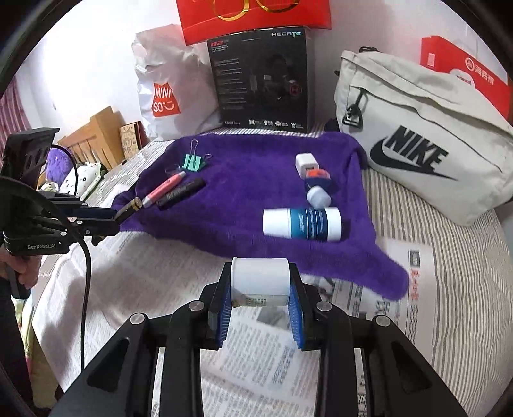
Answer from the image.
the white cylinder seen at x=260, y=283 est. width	0.031 m
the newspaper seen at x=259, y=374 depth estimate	0.122 m
